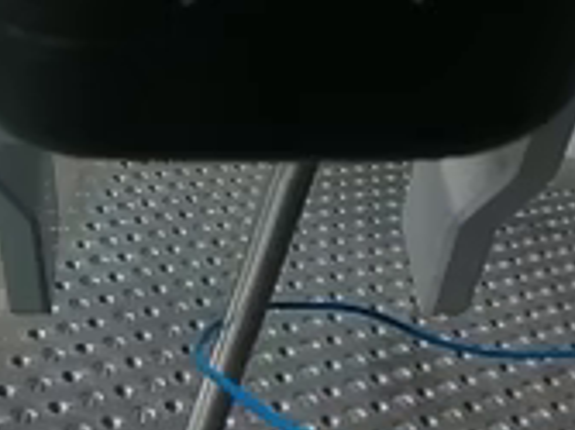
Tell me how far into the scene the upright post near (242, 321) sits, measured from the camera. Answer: It's roughly 0.303 metres from the lens.
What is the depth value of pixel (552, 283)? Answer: Close to 0.585 metres.
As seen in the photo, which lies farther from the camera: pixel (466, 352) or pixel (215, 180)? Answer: Pixel (215, 180) is farther.
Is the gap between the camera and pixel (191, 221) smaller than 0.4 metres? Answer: No.
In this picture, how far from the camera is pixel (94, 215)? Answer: It's about 0.501 metres away.
